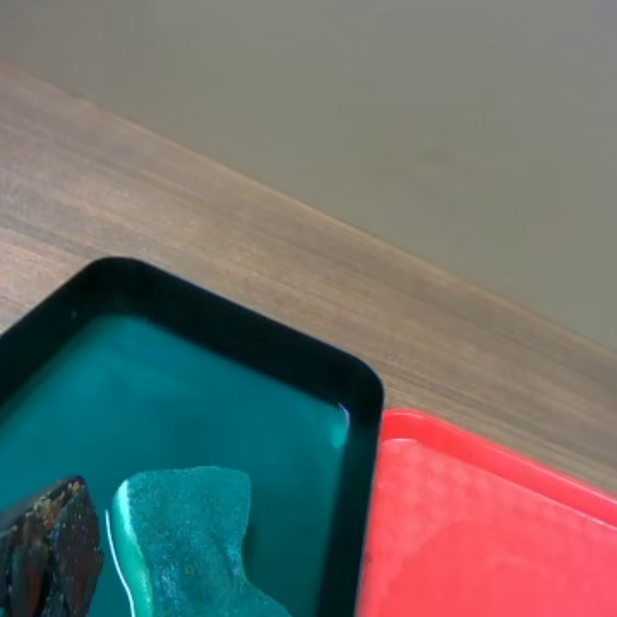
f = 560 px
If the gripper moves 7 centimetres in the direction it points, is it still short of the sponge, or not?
Yes.
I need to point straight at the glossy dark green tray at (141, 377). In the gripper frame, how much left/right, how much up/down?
It's 13.2 centimetres left and 10.0 centimetres down.
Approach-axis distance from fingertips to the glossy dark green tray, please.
19.3 centimetres along the approach axis.
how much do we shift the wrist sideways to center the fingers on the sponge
Around 8.2 centimetres left.
